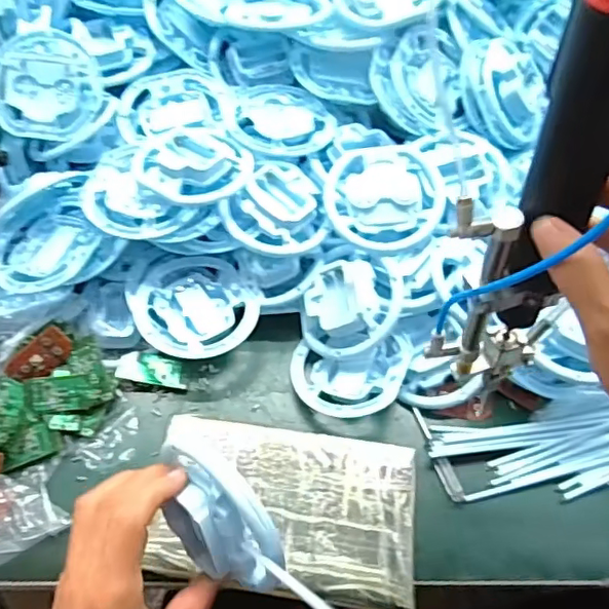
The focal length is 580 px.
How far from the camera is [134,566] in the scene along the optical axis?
0.296 metres

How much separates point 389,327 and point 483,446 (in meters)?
0.125

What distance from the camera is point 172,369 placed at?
0.526 metres

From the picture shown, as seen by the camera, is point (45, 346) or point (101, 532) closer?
point (101, 532)

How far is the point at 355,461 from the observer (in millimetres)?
464

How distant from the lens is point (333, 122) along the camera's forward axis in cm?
57.2

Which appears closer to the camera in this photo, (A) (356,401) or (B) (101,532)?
(B) (101,532)

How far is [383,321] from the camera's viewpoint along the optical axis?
0.496 metres

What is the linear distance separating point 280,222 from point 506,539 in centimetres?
32.1

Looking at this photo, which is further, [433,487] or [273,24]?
[273,24]

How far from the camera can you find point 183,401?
0.517m

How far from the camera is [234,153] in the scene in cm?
52.8

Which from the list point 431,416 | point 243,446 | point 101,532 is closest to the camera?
point 101,532

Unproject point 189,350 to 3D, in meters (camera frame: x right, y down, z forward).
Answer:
(-0.098, 0.040, 0.497)

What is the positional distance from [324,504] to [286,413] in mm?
96

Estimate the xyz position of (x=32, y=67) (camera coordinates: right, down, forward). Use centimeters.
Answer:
(-25.5, -22.2, 55.6)

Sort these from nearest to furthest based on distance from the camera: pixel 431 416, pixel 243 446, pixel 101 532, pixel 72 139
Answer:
pixel 101 532 < pixel 243 446 < pixel 431 416 < pixel 72 139

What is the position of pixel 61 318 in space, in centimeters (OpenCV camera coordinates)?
(-21.7, 1.3, 52.3)

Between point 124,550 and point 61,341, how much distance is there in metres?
0.253

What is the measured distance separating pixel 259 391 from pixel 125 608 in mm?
247

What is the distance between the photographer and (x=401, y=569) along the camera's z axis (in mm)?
413

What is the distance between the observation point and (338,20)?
574mm

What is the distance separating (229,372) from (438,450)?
20.3 cm
